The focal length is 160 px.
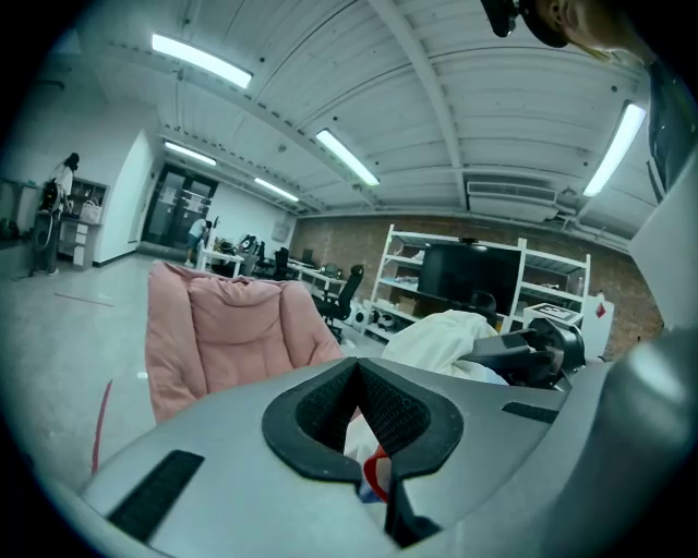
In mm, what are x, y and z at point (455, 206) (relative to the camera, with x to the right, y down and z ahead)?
(1946, -1359, 2698)

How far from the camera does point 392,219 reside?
3.555 m

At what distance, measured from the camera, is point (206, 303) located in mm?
391

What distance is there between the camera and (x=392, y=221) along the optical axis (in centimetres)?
354.2

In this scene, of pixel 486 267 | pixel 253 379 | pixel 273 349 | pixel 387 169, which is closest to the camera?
pixel 253 379

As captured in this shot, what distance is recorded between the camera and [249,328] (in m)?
0.514

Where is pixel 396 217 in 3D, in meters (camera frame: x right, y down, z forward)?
(0.974, -1.351, 3.490)

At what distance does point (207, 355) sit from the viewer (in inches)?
14.20

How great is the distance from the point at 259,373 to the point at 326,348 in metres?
0.273

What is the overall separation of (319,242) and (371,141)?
342.4cm

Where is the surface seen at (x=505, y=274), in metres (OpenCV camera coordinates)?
(1.691, -0.043, 1.444)

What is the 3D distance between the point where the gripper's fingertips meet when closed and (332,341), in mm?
606

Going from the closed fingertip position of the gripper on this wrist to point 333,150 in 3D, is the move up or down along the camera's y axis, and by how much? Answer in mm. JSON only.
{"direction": "up", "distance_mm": 1759}

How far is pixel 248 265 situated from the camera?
2580mm

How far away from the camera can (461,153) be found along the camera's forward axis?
1.625 meters

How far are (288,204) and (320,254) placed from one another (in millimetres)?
1986

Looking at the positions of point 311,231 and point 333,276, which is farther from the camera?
point 311,231

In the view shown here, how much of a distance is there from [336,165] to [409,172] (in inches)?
52.80

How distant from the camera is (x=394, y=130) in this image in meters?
1.667

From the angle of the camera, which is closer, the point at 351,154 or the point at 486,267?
the point at 486,267

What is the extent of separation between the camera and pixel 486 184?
1.720 meters

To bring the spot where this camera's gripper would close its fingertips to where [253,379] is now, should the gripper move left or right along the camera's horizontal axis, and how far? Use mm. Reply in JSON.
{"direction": "left", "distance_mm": 346}

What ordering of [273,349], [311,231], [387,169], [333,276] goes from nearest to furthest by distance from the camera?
1. [273,349]
2. [387,169]
3. [333,276]
4. [311,231]

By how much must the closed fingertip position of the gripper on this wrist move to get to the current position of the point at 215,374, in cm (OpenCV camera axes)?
(-40.4, 22.6, 24.5)

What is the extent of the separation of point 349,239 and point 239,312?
394.2 centimetres

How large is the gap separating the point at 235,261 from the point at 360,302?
2.574 meters

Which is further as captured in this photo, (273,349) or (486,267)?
(486,267)
